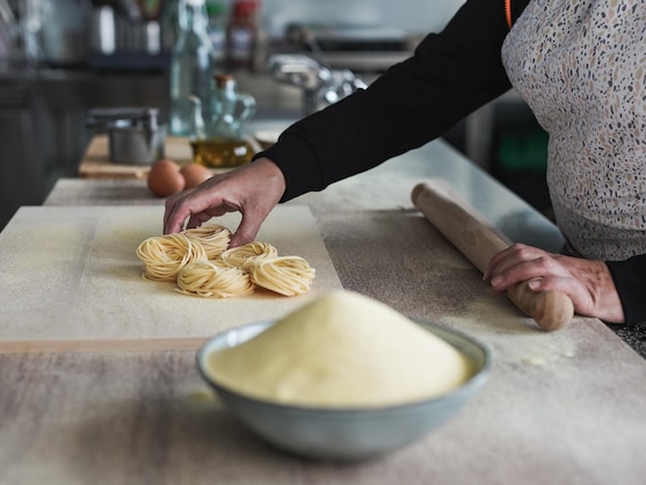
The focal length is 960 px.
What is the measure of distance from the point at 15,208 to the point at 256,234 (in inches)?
113

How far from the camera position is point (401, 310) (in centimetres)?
121

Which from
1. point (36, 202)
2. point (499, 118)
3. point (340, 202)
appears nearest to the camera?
point (340, 202)

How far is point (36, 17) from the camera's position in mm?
4374

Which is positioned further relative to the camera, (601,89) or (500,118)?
(500,118)

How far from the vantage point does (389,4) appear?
4.79m

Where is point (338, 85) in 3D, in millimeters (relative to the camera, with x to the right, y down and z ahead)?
(40, -416, 2537)

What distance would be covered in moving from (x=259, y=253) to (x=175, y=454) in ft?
1.75

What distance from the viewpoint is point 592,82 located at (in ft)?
4.39

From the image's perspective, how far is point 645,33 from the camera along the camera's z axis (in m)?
1.27

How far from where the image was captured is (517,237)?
1724 mm

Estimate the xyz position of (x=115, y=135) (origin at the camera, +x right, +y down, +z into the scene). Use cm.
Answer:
(-47, -24, 215)

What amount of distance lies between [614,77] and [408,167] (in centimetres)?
102

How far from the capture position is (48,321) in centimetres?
111

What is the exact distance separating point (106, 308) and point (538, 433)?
548mm

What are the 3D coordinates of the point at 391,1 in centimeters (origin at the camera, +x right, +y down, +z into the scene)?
(34, -120, 479)

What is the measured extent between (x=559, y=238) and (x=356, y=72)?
2581 millimetres

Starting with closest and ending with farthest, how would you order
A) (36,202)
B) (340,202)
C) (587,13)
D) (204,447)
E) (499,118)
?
(204,447) < (587,13) < (340,202) < (36,202) < (499,118)

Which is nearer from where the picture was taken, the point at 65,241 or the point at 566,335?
the point at 566,335

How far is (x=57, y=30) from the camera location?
4.56m

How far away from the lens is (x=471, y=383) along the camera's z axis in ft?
2.51

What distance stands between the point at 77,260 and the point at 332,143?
46cm

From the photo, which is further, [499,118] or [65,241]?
[499,118]
